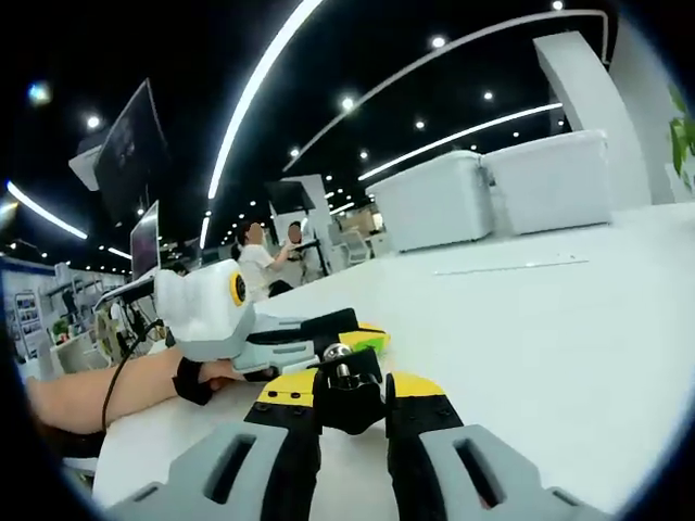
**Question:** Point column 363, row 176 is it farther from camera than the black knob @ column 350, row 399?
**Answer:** yes

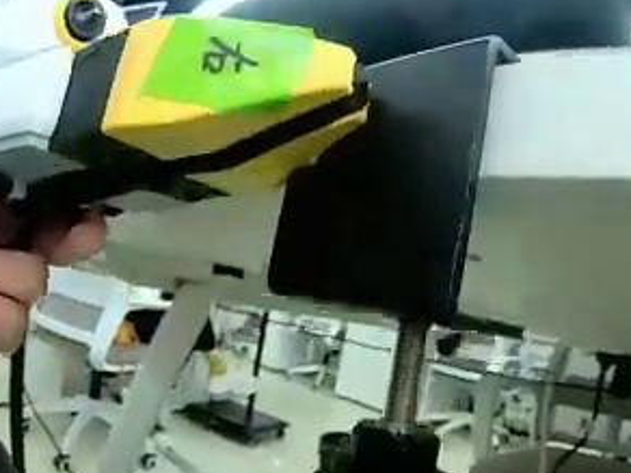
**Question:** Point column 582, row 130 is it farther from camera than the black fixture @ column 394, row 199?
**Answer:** no

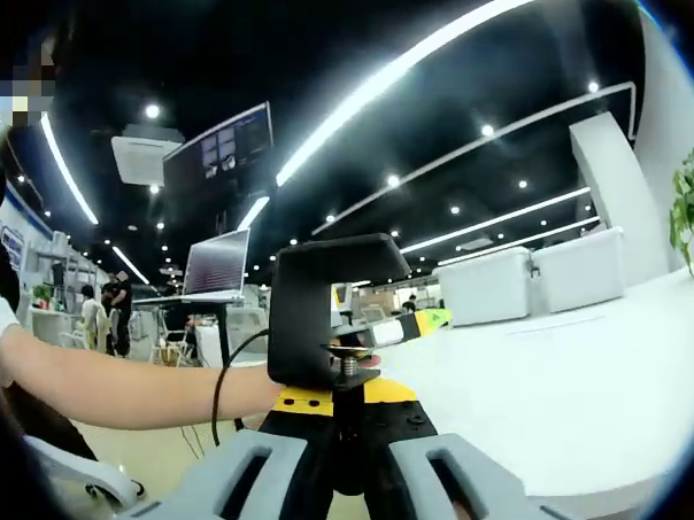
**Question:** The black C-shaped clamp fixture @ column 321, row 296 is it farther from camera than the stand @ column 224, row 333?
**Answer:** no

